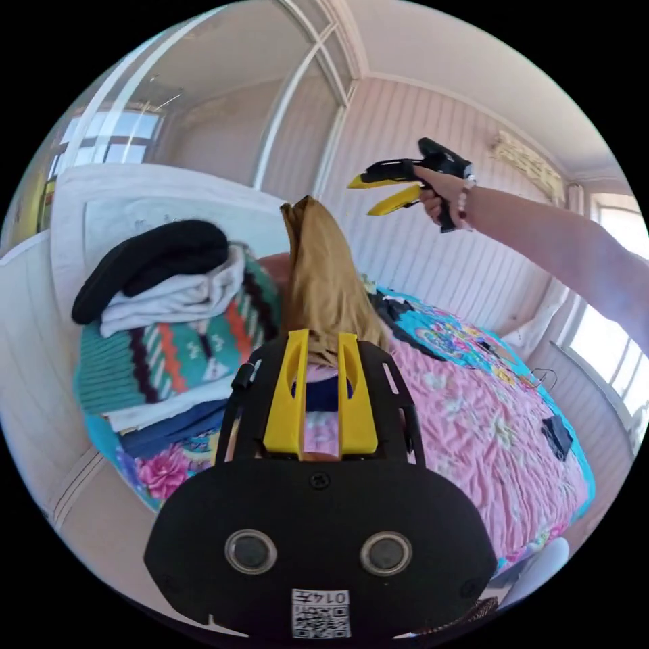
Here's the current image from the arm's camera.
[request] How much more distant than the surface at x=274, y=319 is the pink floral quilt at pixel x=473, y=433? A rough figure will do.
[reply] About 0.18 m
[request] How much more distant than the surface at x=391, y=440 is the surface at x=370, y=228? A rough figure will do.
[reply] About 1.59 m
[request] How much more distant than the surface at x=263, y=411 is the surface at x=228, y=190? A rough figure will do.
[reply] About 0.62 m
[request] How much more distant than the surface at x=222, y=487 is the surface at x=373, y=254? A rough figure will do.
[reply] About 1.73 m
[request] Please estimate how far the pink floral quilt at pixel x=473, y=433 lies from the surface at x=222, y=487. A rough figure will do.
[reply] About 0.70 m
